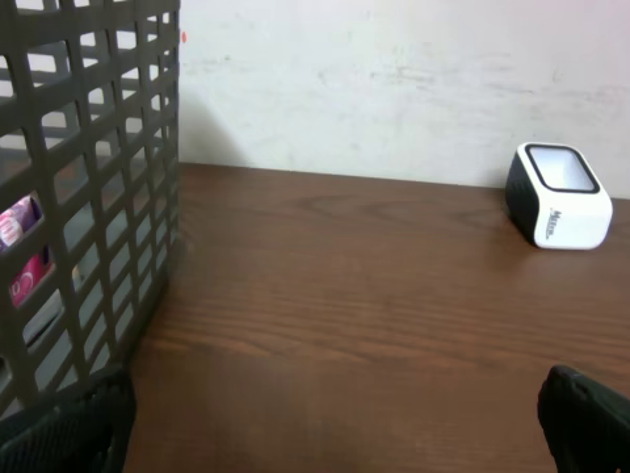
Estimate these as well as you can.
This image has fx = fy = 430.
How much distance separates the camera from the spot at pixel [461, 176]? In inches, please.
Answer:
23.7
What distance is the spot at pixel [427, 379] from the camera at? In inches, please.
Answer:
12.2
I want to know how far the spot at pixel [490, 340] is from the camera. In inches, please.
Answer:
13.6
